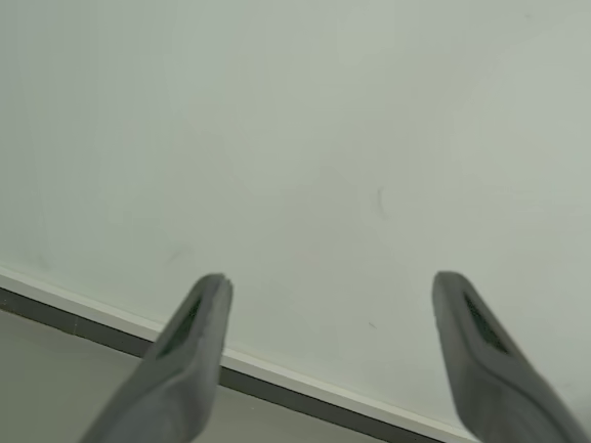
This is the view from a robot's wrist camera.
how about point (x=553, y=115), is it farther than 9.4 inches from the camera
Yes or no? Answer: Yes.
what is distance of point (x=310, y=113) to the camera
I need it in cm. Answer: 55.4 centimetres.
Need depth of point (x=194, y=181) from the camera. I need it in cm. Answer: 60.3 centimetres.
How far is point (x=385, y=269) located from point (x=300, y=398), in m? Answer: 0.254 metres.
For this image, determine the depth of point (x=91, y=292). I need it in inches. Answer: 27.2 inches.
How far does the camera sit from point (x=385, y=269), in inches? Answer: 24.9 inches.
